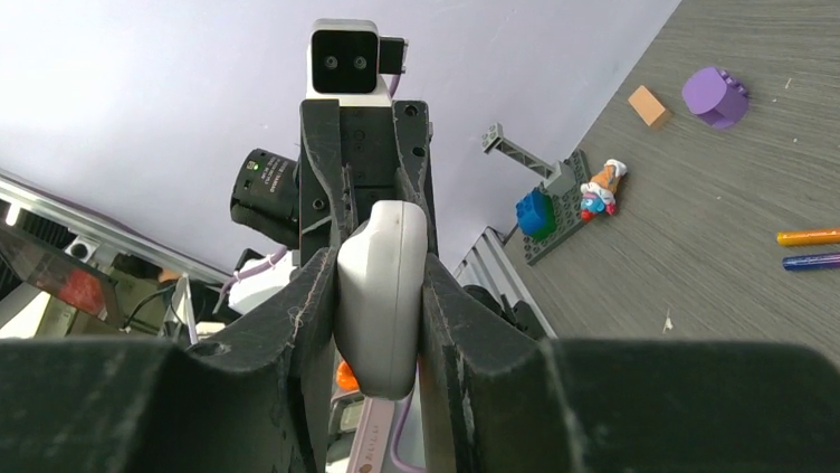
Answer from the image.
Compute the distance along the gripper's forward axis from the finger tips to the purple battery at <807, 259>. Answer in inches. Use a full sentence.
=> The along-axis distance from the fingertips to the purple battery at <807, 259> works out to 4.3 in.
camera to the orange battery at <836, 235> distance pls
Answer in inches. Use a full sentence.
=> Seen from the camera, the orange battery at <836, 235> lies at a depth of 13.4 in.
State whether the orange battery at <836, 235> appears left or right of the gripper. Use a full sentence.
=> Compared with the jaws, the orange battery at <836, 235> is off to the right.
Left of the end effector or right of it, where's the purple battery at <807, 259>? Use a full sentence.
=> To grasp the purple battery at <807, 259>, the jaws have to slide right.
